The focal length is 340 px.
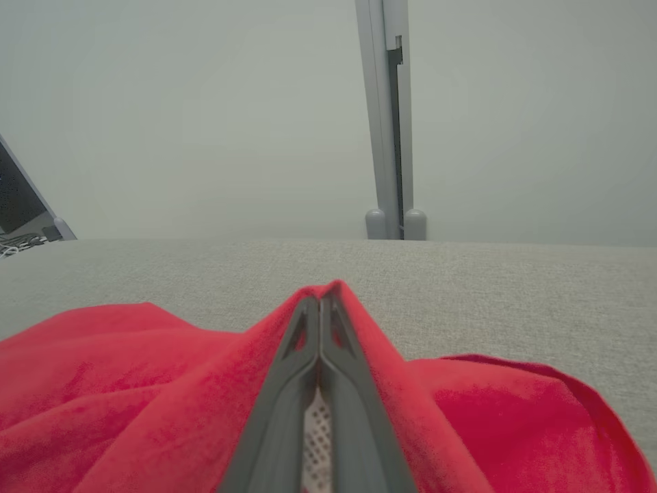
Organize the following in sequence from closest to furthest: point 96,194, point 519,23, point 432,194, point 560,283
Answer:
point 560,283
point 519,23
point 432,194
point 96,194

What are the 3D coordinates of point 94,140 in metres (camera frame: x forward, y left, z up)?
(0.769, 0.543, 0.246)

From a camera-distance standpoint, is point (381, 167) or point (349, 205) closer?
point (381, 167)

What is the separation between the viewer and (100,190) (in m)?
0.859

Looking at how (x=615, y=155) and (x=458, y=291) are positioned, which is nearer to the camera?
(x=458, y=291)

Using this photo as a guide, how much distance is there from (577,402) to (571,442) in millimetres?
18

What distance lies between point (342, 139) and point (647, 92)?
1.331ft

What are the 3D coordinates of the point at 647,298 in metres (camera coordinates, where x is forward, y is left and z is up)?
(0.210, -0.198, -0.032)

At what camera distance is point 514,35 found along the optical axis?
444mm

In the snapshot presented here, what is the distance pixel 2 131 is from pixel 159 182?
1.596 feet

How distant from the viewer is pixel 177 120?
0.674 m

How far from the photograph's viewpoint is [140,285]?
317 millimetres

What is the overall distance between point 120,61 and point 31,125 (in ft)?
1.245

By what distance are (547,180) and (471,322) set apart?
421 millimetres

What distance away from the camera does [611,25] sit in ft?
1.335

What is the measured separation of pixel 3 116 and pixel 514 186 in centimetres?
116.5

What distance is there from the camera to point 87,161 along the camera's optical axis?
2.667 feet

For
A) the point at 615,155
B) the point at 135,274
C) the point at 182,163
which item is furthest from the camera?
the point at 182,163

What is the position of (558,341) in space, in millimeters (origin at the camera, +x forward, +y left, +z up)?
(187, -128, -53)

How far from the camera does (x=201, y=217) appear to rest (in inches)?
31.68

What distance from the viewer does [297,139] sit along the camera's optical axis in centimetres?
61.8

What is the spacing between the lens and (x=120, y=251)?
0.409 m

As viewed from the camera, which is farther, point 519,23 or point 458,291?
point 519,23
